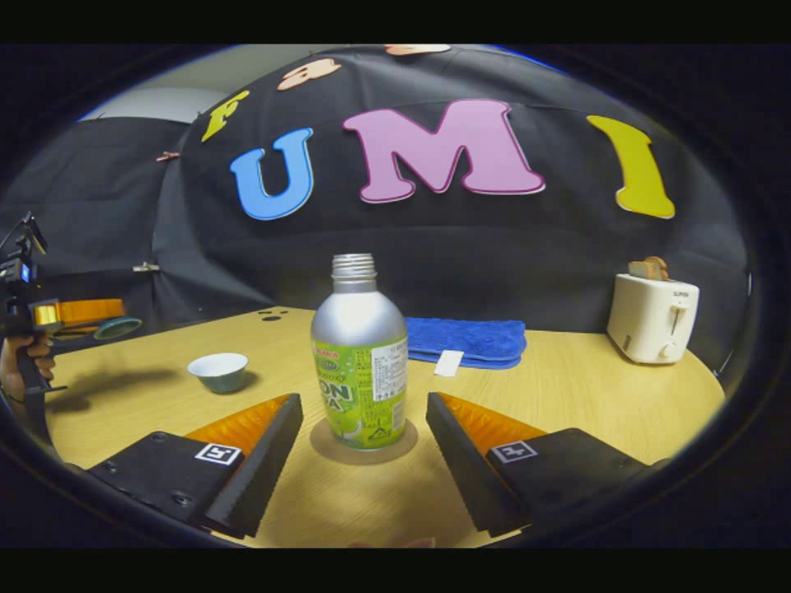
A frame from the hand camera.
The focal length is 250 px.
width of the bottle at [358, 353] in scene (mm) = 61
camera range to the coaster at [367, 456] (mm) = 178
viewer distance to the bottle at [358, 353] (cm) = 14.8
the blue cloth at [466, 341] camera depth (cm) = 37.2
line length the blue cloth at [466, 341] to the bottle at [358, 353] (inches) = 11.1
